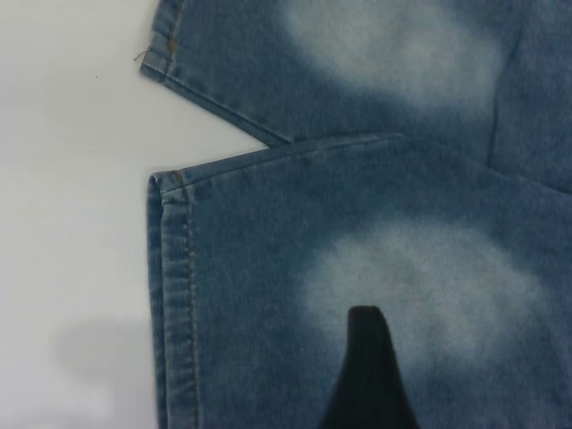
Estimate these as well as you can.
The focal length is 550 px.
Assess if the spot at pixel (515, 113) is at a larger distance from the camera than the spot at pixel (326, 352). True or false?
True.
